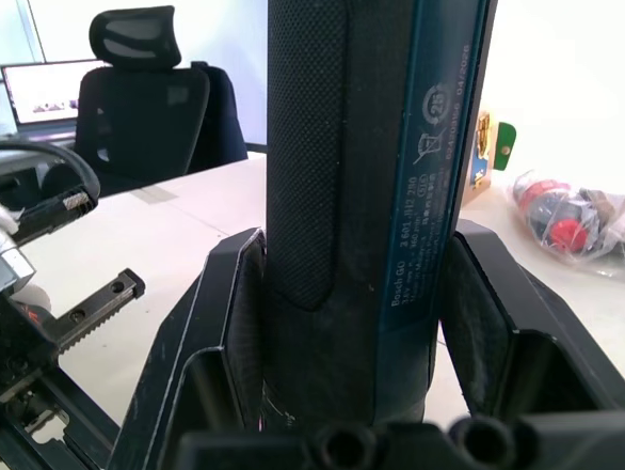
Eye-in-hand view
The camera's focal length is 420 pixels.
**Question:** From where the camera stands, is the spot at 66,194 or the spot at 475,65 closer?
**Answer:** The spot at 475,65 is the nearer one.

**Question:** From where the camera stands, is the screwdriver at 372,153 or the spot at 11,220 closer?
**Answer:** The screwdriver at 372,153 is the nearer one.

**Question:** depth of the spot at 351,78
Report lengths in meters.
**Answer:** The depth is 0.062 m.

